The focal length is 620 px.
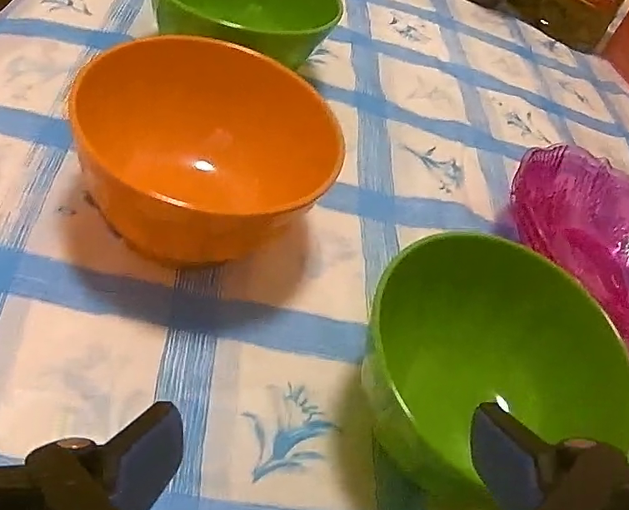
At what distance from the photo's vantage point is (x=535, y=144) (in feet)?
1.87

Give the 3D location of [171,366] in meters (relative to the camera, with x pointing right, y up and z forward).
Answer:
(-0.073, -0.056, 0.307)

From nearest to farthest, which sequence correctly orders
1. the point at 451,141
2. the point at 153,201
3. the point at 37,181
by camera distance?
the point at 153,201, the point at 37,181, the point at 451,141

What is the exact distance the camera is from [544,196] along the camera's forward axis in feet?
1.53

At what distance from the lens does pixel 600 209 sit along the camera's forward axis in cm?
48.6

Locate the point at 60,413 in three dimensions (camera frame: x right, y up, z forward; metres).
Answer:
(-0.120, -0.075, 0.270)

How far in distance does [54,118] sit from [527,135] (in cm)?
42.7

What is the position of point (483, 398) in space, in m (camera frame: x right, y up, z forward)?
(0.097, -0.082, 0.342)

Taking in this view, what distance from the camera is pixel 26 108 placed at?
15.45 inches

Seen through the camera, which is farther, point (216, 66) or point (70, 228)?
point (216, 66)

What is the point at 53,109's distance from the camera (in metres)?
0.40

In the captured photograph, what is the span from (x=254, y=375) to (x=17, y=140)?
0.22 m

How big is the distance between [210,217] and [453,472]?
0.499ft

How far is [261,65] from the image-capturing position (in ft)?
1.23

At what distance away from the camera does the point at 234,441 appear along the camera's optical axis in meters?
0.29

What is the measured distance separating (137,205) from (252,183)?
116 mm

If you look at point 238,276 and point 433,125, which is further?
point 433,125

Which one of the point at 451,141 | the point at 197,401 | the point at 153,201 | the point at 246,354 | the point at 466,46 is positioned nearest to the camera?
the point at 153,201

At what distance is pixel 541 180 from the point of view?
46.0 centimetres

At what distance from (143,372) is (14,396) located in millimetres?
67

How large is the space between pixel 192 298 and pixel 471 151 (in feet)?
0.97

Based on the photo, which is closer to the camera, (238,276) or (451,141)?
(238,276)

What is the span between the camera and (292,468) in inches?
11.47
